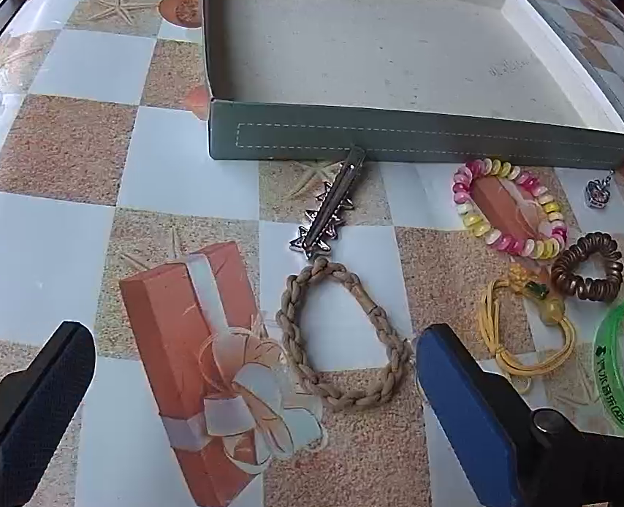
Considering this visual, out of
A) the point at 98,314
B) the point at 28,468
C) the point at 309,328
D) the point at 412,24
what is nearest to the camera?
the point at 28,468

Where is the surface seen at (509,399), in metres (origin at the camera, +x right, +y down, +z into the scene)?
(0.041, 0.031, 0.084)

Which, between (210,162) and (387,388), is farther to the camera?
(210,162)

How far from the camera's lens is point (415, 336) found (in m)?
0.182

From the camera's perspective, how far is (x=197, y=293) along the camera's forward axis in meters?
0.171

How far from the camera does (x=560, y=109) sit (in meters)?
0.295

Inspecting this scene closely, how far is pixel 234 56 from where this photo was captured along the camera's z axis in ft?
0.812

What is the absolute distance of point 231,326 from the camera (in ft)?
0.551

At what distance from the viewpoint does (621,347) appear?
0.200 metres

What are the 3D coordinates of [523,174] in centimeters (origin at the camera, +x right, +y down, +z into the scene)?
(12.3, -4.2, 23.8)

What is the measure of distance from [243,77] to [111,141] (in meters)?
0.086

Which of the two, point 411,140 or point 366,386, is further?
point 411,140

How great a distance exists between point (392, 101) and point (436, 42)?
0.094m

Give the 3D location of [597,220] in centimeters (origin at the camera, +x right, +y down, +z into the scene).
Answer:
(18.2, -1.5, 24.4)

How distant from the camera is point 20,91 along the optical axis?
0.636 feet

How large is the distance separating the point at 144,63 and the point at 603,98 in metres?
0.326

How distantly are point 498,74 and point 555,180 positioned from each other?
9.6 cm

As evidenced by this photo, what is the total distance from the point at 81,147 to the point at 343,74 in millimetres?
157

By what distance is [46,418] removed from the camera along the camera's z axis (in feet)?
0.252

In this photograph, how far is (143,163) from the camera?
195 millimetres

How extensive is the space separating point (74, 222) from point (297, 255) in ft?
0.315

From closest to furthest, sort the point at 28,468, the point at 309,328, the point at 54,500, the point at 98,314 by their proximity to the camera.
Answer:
the point at 28,468 < the point at 54,500 < the point at 98,314 < the point at 309,328

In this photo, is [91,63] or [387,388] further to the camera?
[91,63]
